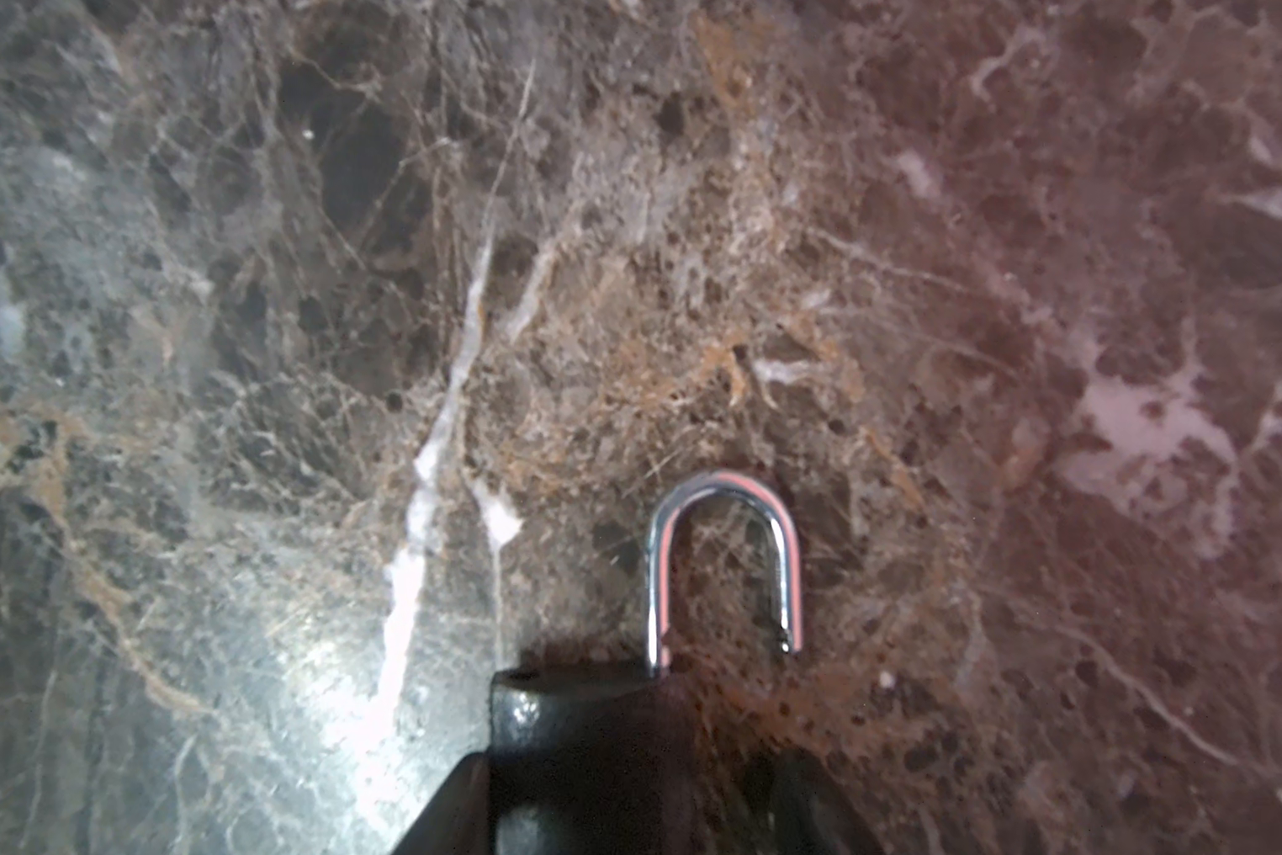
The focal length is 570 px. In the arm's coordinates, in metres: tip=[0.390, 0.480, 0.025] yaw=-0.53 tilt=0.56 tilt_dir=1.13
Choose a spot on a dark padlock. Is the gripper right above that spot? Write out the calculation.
Dark padlock: pixel (595, 802)
Where the gripper would land: (624, 778)
Offset right in the image ≈ -0.004 m
Offset up in the image ≈ 0.000 m
Image right, in the arm's axes = (cos(yaw), sin(yaw)) = (cos(-0.53), sin(-0.53)) = (0.863, -0.506)
Image up, in the arm's axes = (-sin(yaw), cos(yaw)) = (0.506, 0.863)
Move = offset right × image right + offset up × image up = -0.004 × (0.863, -0.506) + 0.000 × (0.506, 0.863) = (-0.003, 0.002) m
New position = tip + move = (0.390, 0.480) + (-0.003, 0.002) = (0.387, 0.482) m
Distance to move = √((-0.003)² + 0.002²) = 0.004 m
Lined up (within 0.02 m)? 0.004 < 0.02, so yes
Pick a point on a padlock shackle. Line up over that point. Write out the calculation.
Padlock shackle: pixel (718, 483)
Where the gripper would land: (624, 778)
Offset right in the image ≈ 0.017 m
Offset up in the image ≈ 0.046 m
Image right, in the arm's axes = (cos(yaw), sin(yaw)) = (cos(-0.53), sin(-0.53)) = (0.863, -0.506)
Image up, in the arm's axes = (-sin(yaw), cos(yaw)) = (0.506, 0.863)
Move = offset right × image right + offset up × image up = 0.017 × (0.863, -0.506) + 0.046 × (0.506, 0.863) = (0.038, 0.031) m
New position = tip + move = (0.390, 0.480) + (0.038, 0.031) = (0.428, 0.511) m
Distance to move = √(0.038² + 0.031²) = 0.049 m
Lined up before moving (within 0.02 m)? 0.049 ≥ 0.02, so no
